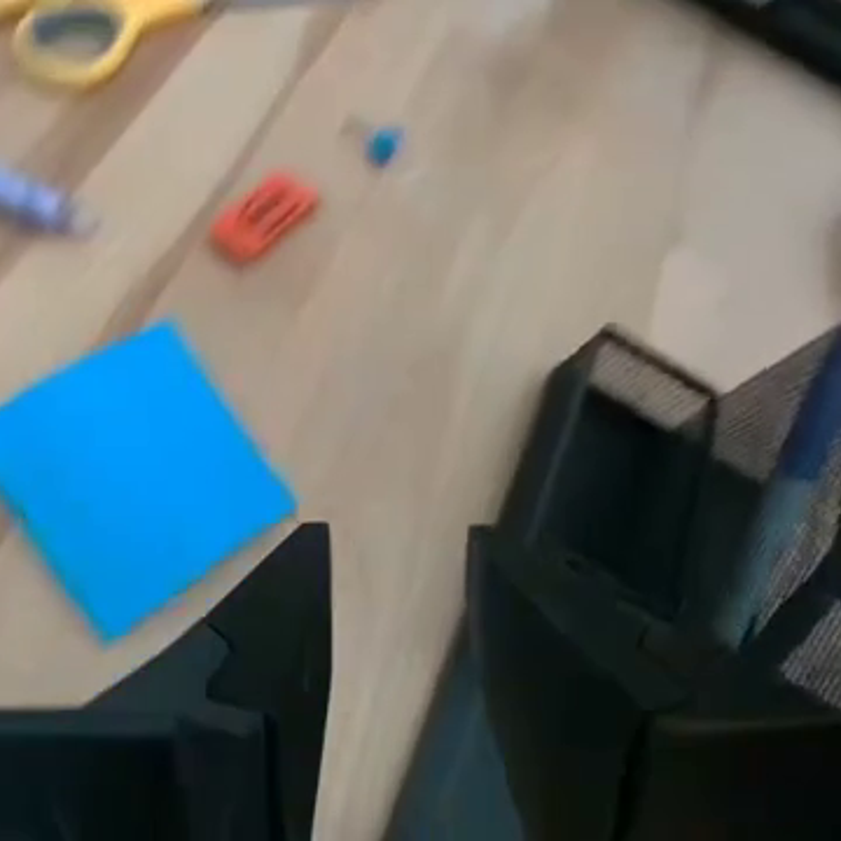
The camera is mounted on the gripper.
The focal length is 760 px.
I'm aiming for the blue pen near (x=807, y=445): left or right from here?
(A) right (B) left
(A)
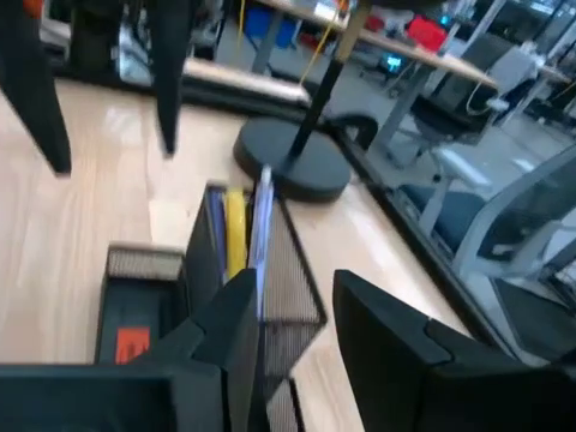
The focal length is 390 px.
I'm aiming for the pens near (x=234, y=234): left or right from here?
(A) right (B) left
(B)
